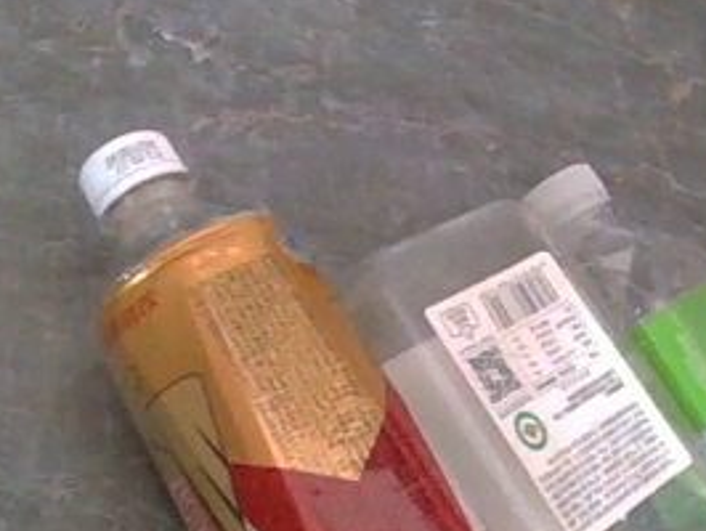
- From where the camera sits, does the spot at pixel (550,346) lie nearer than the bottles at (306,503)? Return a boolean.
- false
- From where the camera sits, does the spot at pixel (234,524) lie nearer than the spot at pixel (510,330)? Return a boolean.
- true
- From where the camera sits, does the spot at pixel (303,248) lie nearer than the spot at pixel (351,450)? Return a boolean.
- false
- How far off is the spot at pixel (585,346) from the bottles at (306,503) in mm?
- It's about 123 millimetres.
